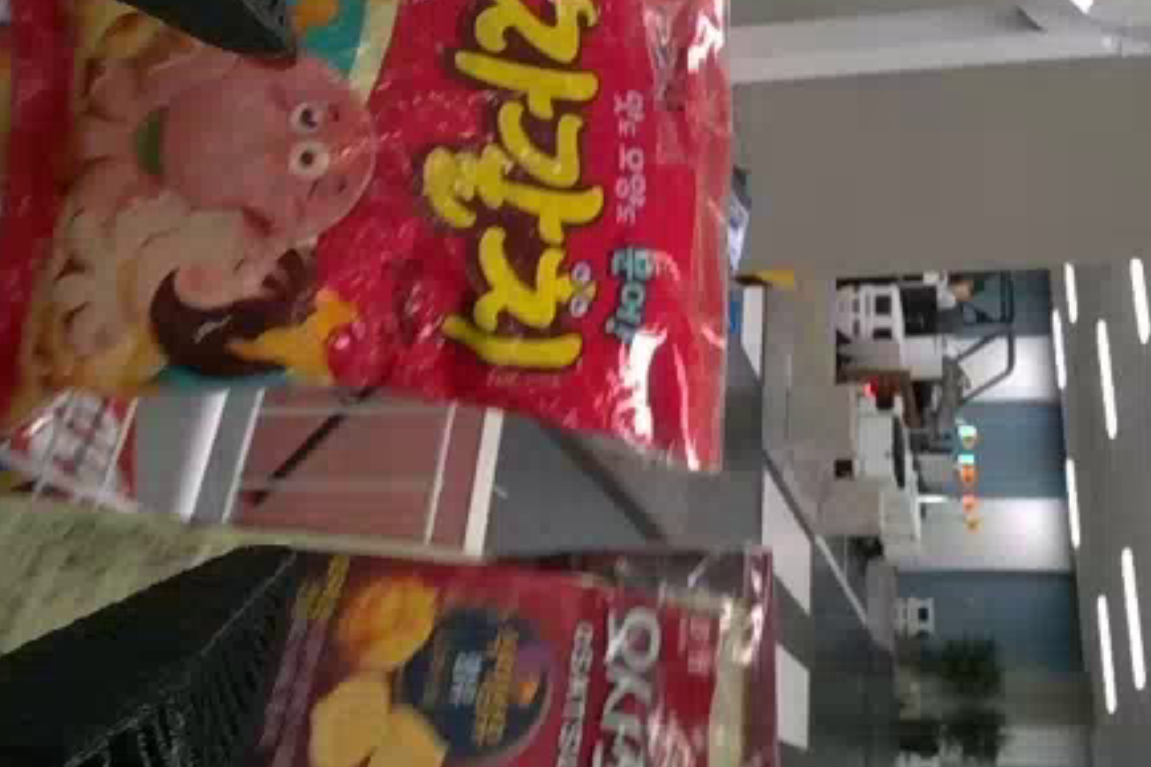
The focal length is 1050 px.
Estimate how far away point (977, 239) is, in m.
2.420
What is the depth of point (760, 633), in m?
0.290
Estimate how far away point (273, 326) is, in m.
0.284
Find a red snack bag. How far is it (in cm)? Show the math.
Position in the image: (461, 202)
Endpoints: (8, 171), (724, 209)
Span in pixels = sqrt((724 - 8)^2 + (209 - 171)^2) = 717 px
True span ≈ 21.1 cm
Distance = focal length * true span / span in pixels = 1050 * 21.1 / 717 = 30.9 cm
